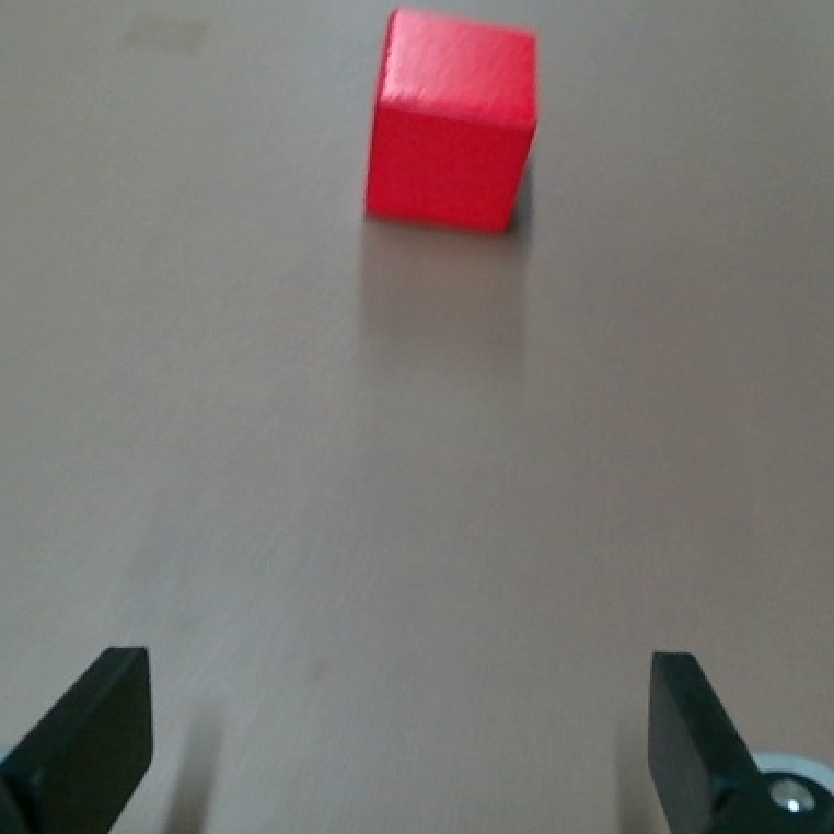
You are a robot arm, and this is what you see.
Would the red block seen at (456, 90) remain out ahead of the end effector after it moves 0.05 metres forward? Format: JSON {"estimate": true}
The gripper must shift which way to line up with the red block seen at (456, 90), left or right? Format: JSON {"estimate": "right"}
